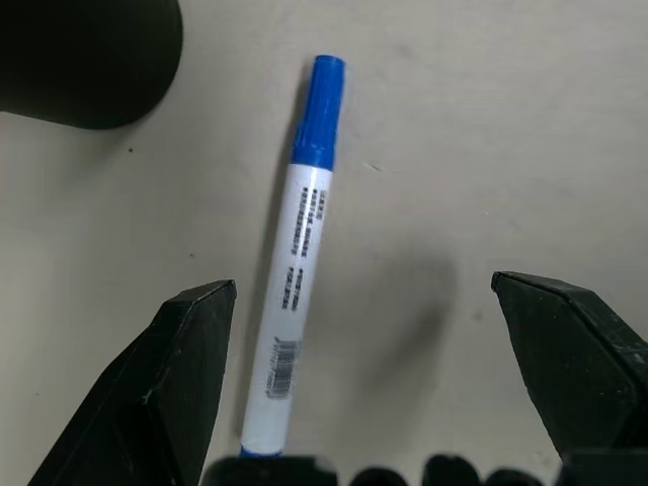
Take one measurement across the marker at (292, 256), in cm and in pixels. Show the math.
Physical span ~ 1.2 cm
Endpoints: (273, 253), (315, 261)
Span in pixels = sqrt((315 - 273)**2 + (261 - 253)**2) = 43 px
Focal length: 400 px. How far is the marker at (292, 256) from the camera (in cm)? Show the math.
Distance = focal length * physical span / span in pixels = 400 * 1.2 / 43 = 11.2 cm
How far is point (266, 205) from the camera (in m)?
0.13
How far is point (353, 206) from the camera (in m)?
0.12
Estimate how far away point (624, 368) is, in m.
0.06
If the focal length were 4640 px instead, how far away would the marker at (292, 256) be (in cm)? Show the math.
Distance = focal length * physical span / span in pixels = 4640 * 1.2 / 43 = 129.5 cm
